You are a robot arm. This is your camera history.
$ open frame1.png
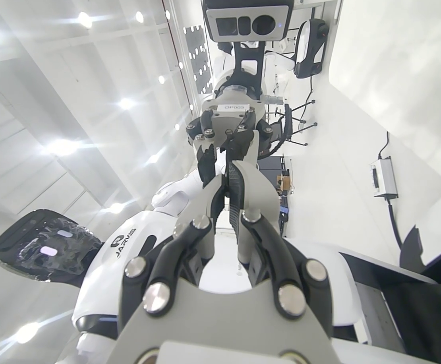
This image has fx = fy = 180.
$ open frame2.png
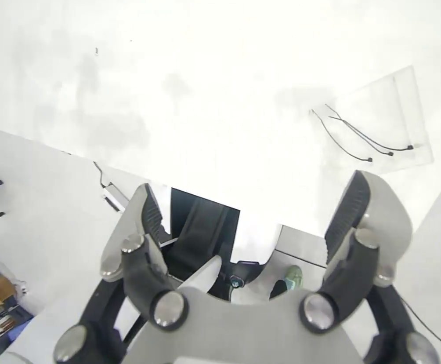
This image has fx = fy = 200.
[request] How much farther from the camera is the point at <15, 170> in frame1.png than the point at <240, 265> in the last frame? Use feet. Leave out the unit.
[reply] 7.9
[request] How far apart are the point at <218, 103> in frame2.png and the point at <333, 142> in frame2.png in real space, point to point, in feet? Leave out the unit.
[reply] 0.5
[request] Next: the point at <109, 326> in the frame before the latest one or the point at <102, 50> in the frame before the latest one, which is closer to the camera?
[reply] point at <109, 326> in the frame before the latest one
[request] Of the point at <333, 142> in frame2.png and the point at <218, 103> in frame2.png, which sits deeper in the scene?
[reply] point at <218, 103> in frame2.png
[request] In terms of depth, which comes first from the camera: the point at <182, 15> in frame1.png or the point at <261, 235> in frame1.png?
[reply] point at <261, 235> in frame1.png
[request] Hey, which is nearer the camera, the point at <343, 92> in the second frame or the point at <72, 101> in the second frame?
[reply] point at <343, 92> in the second frame
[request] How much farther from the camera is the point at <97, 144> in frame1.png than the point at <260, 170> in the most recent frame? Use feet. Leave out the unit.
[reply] 13.1
